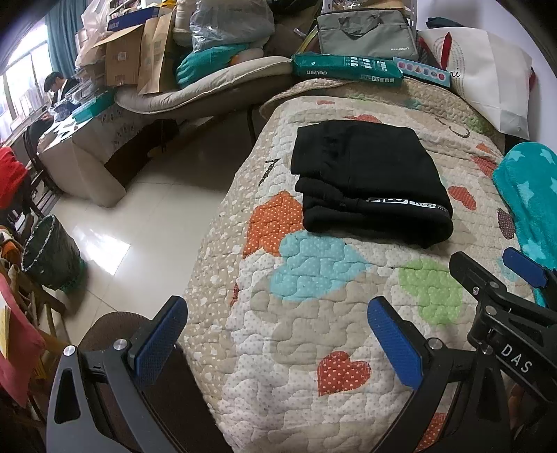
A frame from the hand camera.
Q1. Depth check: which is nearer the camera, the spot at [337, 123] or the quilted bed cover at [313, 314]?
A1. quilted bed cover at [313, 314]

Q2. Could you check which is nearer to the camera, the point at [369, 178] or the spot at [382, 389]?
A2. spot at [382, 389]

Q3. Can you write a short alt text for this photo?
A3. A robot gripper reaches over a patterned quilt with folded black fabric on it, in a cluttered room.

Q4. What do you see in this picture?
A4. Your black gripper fingers are over a pale quilt with colourful patches, on which a folded black cloth lies, with bags and boxes piled behind it and a bare floor to the left.

Q5. How far from the quilted bed cover at [313, 314] is the point at [369, 178] in centimeters? A rough figure will do.
A5. 15

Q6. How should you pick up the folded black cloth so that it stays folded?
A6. Grip all its layers together and lift gently.

